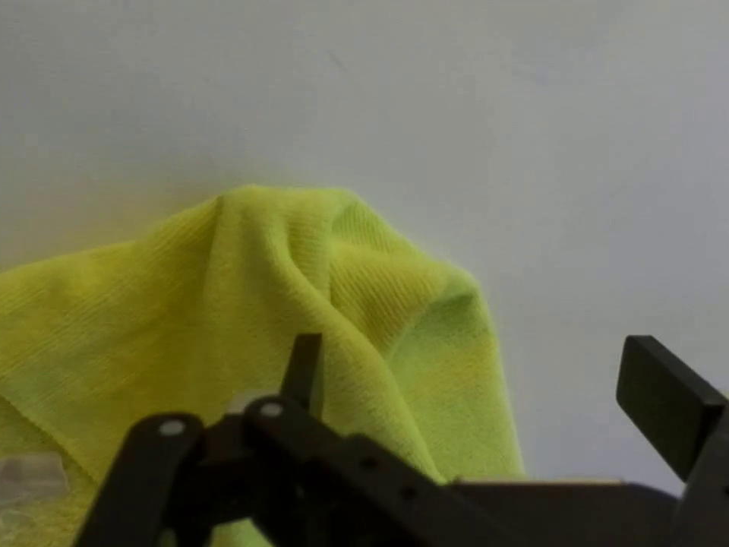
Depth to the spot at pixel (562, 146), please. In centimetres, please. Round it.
It's roughly 20 cm from the lens.

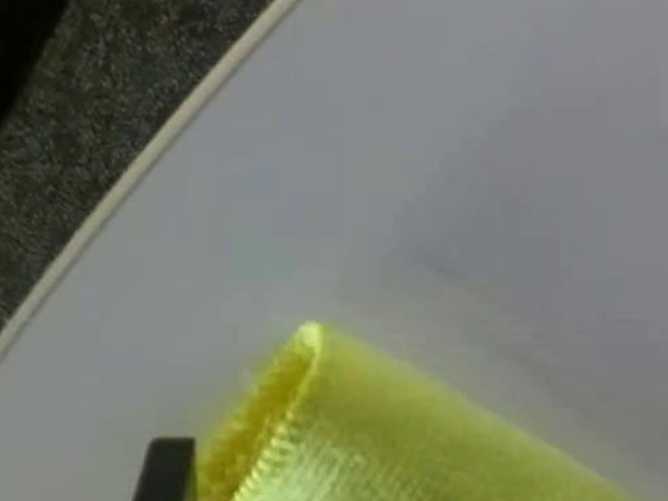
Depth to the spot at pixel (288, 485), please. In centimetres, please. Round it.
It's roughly 16 cm from the lens.

